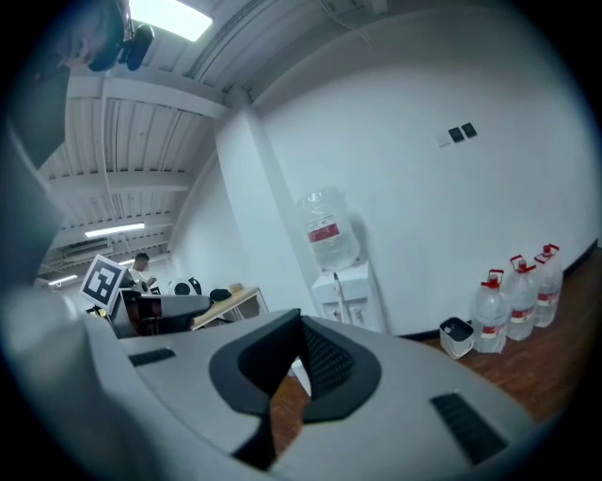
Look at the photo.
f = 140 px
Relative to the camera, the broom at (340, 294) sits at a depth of 66 cm.
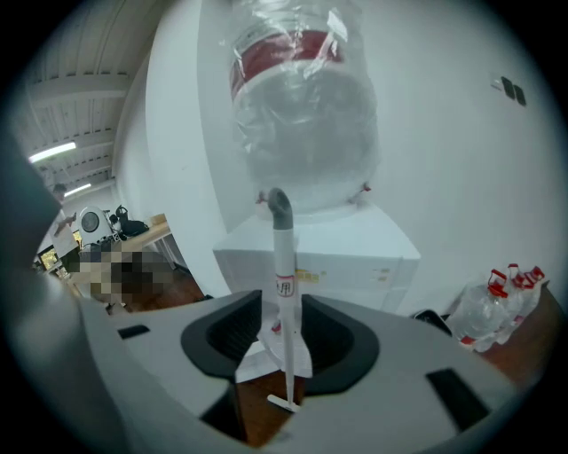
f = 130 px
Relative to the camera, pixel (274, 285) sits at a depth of 19 cm.
